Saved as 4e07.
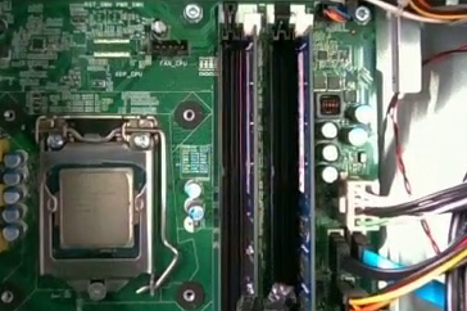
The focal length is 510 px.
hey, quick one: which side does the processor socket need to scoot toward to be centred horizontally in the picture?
right

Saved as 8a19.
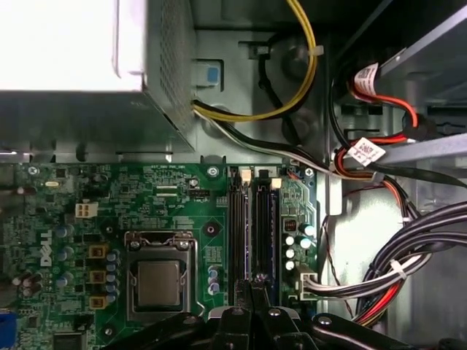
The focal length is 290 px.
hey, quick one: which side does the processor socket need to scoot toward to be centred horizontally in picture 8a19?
right

